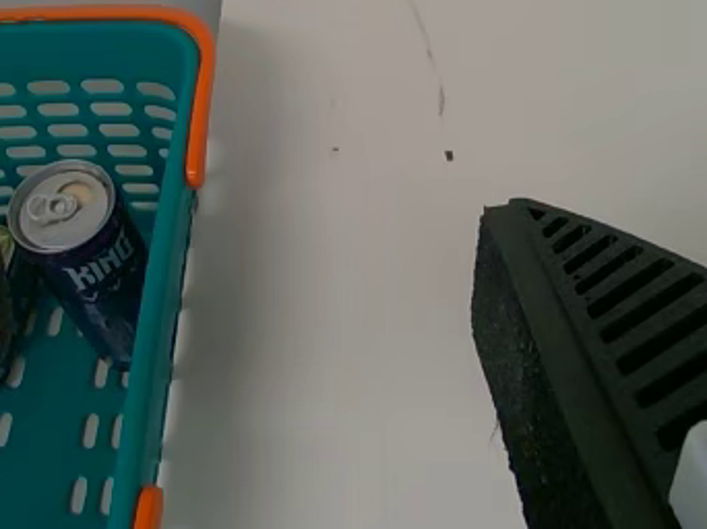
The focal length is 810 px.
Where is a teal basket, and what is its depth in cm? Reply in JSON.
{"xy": [174, 269], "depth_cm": 34.7}
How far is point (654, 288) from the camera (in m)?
0.10
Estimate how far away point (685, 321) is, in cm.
8.9
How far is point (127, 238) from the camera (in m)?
0.41
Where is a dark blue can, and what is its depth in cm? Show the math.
Location: (98, 277)
Opposite edges: (53, 290), (133, 225)
Size in the image = √((133 − 53)² + (290 − 225)²) = 103 px
Actual size ≈ 5.2 cm
Distance from the camera = focal length × actual size ÷ size in the image = 810 × 5.2 ÷ 103 = 40.9 cm
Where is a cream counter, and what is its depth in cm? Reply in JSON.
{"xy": [337, 354], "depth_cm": 35.5}
